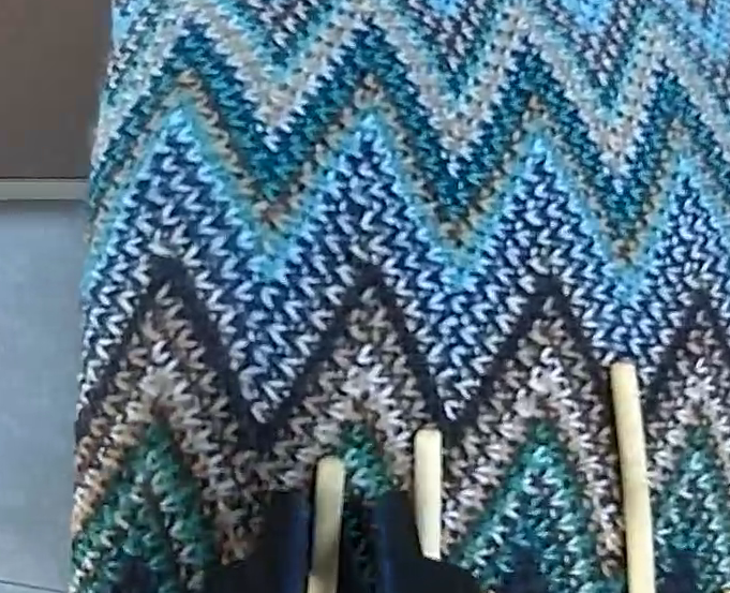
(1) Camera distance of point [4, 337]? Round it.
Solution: Roughly 57 cm from the viewpoint.
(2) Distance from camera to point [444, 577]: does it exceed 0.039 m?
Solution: Yes
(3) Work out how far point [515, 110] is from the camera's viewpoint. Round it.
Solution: 16 cm from the camera.
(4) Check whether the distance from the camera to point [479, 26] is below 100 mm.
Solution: No
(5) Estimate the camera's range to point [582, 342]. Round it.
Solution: I'd estimate 14 cm.
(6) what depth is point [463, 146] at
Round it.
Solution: Point [463, 146] sits about 15 cm away.
